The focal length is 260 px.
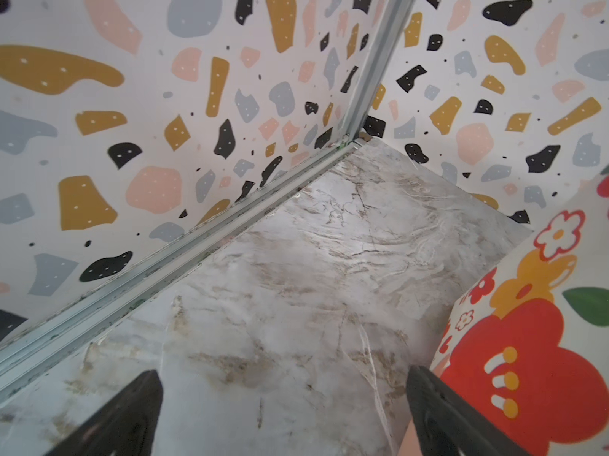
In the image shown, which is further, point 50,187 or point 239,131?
point 239,131

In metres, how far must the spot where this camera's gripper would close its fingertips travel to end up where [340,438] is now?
0.13

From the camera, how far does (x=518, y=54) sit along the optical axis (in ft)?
1.25

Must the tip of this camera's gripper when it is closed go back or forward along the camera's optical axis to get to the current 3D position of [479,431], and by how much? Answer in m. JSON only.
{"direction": "back", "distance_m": 0.027}

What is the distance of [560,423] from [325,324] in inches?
6.16

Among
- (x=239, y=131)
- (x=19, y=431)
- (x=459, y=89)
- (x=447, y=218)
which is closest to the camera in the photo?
(x=19, y=431)

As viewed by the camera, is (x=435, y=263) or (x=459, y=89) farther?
(x=459, y=89)

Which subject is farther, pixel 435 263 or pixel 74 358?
pixel 435 263

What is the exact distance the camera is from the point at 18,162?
6.01 inches

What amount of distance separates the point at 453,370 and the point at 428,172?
0.36 m

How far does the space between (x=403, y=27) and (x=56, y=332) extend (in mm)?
585

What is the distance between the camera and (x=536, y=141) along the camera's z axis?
0.41 meters

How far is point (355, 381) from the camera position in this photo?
0.21 metres

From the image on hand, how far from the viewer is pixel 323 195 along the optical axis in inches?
14.09

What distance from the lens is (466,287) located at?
31.5 centimetres

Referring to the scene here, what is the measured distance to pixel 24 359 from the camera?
0.18 metres

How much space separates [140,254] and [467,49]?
52.1cm

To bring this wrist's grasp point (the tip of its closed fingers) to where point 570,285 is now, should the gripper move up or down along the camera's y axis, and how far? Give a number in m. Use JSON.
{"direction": "up", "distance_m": 0.028}

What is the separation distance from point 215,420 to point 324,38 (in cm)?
40.2

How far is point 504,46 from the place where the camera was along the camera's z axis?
38.6 cm

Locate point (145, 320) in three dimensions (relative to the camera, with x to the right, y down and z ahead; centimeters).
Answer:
(-13.2, 7.2, 19.8)

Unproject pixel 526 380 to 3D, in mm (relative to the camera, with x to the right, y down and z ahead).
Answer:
(106, 69, 128)

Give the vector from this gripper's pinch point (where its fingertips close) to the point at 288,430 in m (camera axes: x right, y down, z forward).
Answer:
(-0.004, 0.081, 0.085)

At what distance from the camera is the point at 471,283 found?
12.63 inches

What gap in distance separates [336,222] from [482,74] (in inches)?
12.37

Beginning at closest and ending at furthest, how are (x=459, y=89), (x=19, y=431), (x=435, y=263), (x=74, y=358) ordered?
(x=19, y=431) < (x=74, y=358) < (x=435, y=263) < (x=459, y=89)

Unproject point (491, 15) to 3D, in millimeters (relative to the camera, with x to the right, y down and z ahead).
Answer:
(250, -268, 381)
